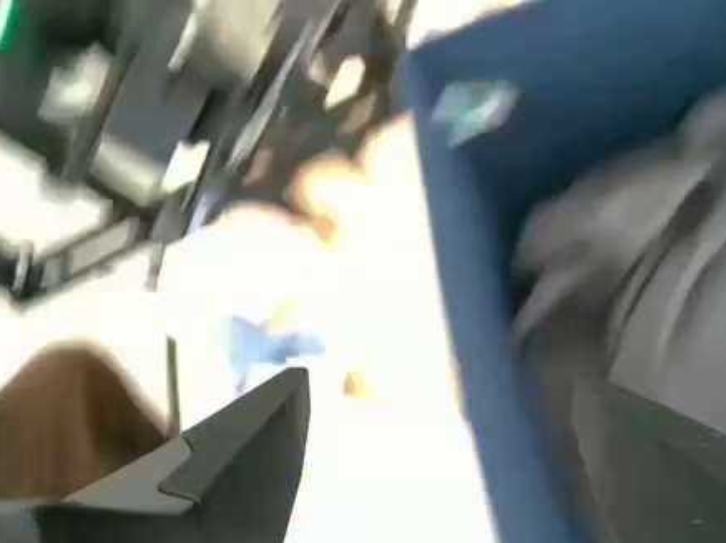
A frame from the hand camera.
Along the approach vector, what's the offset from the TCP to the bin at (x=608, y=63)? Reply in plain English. The approach depth from the fingertips to the bin at (x=608, y=63) is about 0.293 meters.
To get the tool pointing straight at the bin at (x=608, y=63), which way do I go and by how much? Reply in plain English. Depth aside, aligning with the bin at (x=608, y=63) needs a move of 0.132 meters to the right and 0.080 meters up.
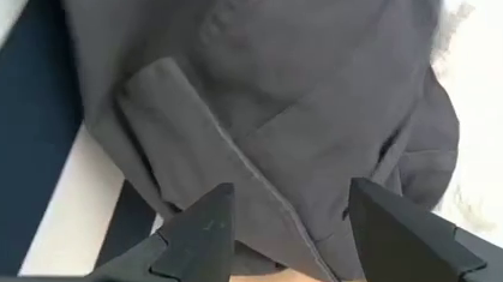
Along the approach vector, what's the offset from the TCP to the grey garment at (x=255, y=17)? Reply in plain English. The approach depth from the fingertips to the grey garment at (x=255, y=17) is about 0.079 meters.
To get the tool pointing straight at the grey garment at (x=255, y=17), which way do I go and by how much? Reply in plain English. Depth aside, aligning with the grey garment at (x=255, y=17) needs a move of 0.013 meters to the left and 0.045 meters up.
